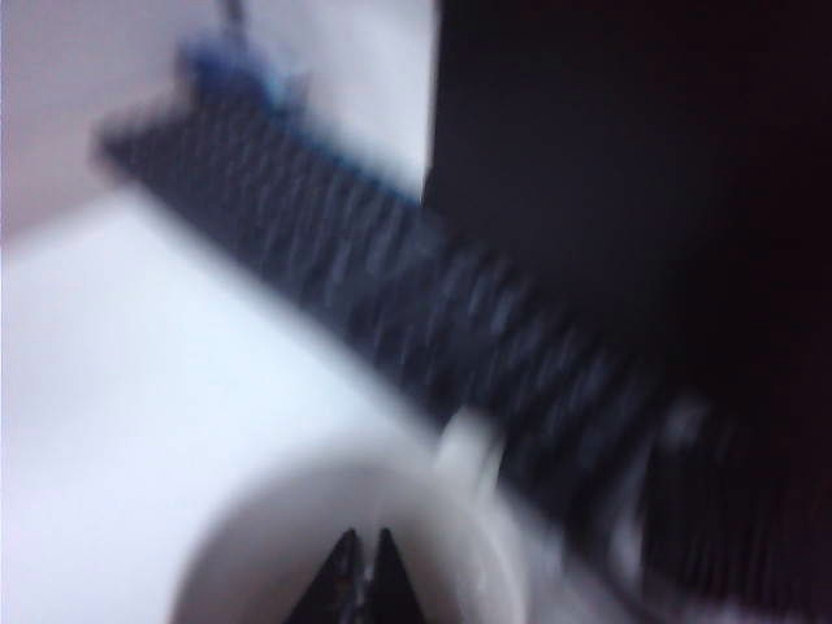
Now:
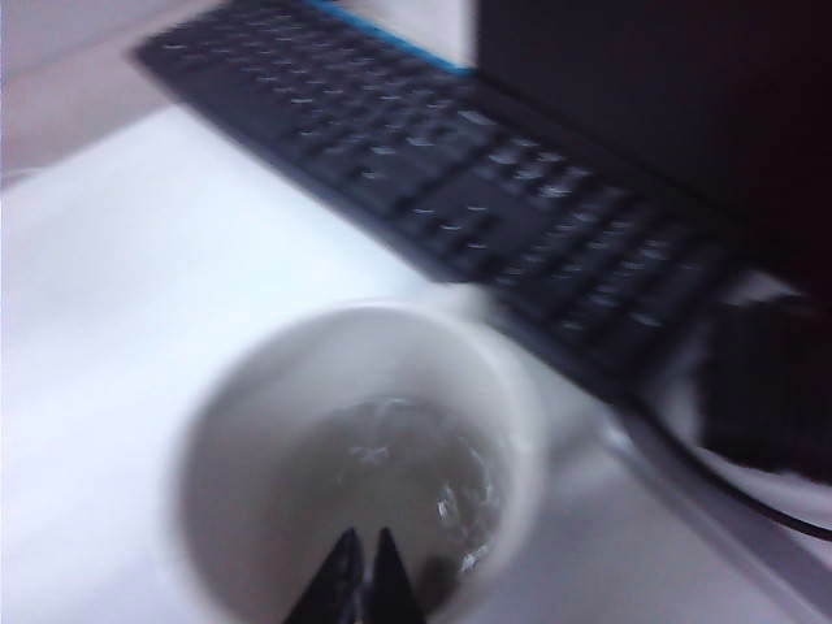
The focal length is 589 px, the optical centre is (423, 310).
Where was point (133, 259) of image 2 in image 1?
[89, 360]
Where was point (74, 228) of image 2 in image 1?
[29, 325]
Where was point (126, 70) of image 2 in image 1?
[93, 163]
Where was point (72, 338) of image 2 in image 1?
[17, 444]
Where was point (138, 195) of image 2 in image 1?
[99, 294]
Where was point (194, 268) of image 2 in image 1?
[153, 372]
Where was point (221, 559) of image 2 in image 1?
out of view
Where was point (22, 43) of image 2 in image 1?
out of view
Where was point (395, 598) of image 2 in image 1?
on the gripper
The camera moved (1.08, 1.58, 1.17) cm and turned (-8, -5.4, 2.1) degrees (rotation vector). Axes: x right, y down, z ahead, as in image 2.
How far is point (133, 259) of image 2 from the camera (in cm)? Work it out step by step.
In image 1: (89, 360)
Lens distortion: small
Without the rotation = (89, 360) rotated by (8, 5.4, -2.1) degrees = (160, 288)
Shift in y = 288 - 259 = 29 px
Pixels from centre = 288 - 310 = -22 px
Depth = (focal length * move down - pixels from centre * move ahead) / shift = (589 * 1.58 - (-22) * 1.17) / 29 = (930.62 - (-25.74)) / 29 = 956.36 / 29 = 33.0 cm
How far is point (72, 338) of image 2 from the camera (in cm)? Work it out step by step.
In image 1: (17, 444)
Lens distortion: small
Without the rotation = (17, 444) rotated by (8, 5.4, -2.1) degrees = (105, 367)
Shift in x = 105 - 72 = 33 px
Pixels from centre = 105 - 423 = -318 px
Depth = (focal length * move right - pixels from centre * move ahead) / shift = (589 * 1.08 - (-318) * 1.17) / 33 = (636.12 - (-372.06)) / 33 = 1008.18 / 33 = 30.6 cm
